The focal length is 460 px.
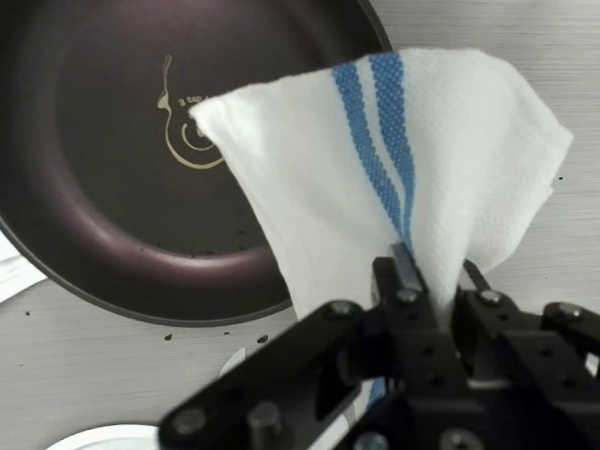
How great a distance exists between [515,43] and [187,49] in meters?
0.27

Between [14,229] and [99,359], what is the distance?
0.527ft

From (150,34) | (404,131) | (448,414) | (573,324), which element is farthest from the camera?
(150,34)

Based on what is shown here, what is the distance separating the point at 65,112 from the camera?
385 millimetres

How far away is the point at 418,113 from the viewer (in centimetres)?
14.6

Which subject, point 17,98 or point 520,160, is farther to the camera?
point 17,98

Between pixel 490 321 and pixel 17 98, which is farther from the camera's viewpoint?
pixel 17 98

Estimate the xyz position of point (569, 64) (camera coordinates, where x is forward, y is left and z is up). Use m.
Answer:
(0.388, -0.237, 0.141)

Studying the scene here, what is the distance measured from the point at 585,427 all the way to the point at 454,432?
0.02m

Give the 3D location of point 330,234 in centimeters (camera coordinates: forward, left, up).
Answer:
(17.7, -1.2, -0.4)

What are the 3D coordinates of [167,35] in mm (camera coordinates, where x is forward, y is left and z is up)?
(368, 103, 148)

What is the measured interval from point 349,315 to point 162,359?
400 millimetres

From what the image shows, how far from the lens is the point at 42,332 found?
17.94 inches

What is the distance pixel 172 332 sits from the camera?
0.46 metres

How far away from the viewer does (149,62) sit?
37.4cm

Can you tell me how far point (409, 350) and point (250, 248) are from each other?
34.0 cm

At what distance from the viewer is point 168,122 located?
39.1 centimetres

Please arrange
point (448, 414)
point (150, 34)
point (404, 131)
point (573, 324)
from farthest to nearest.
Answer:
point (150, 34) → point (404, 131) → point (573, 324) → point (448, 414)

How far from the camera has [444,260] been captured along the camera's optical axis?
140mm

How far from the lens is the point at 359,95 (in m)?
0.15

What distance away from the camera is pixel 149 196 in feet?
1.35

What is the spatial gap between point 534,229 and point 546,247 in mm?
27
